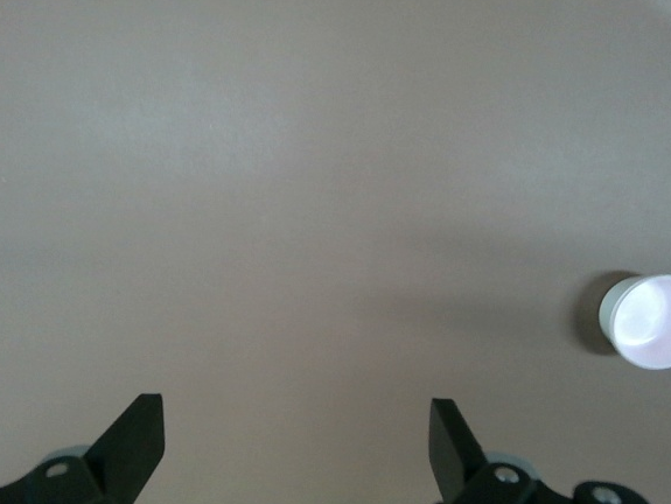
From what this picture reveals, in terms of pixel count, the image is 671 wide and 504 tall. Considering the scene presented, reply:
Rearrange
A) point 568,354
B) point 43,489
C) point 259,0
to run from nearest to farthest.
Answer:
1. point 43,489
2. point 259,0
3. point 568,354

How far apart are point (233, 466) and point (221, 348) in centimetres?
17.9

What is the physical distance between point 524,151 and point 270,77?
13.22 inches

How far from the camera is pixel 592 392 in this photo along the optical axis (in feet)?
2.050

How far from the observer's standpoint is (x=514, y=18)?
0.555 meters

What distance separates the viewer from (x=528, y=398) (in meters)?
0.627

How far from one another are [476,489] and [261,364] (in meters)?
0.539

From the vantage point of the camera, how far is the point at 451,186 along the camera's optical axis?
587mm

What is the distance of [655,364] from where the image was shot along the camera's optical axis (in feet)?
1.897

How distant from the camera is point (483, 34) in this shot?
21.98 inches

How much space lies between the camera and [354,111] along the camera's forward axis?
572 millimetres

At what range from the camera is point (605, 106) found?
1.878 ft

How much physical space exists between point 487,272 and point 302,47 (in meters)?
0.373

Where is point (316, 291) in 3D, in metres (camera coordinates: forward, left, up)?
(0.607, 0.025, -0.052)

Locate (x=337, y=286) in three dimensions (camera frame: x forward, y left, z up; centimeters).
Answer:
(60.6, -0.3, -4.6)

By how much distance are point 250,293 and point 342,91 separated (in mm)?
288

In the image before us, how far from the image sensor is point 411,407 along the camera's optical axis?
2.066 ft

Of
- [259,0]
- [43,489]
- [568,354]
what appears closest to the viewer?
[43,489]

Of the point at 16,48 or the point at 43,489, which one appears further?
the point at 16,48

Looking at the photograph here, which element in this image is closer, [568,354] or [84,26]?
[84,26]

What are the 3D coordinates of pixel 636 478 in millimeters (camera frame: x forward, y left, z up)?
(642, -425, -321)

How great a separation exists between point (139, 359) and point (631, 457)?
703 millimetres
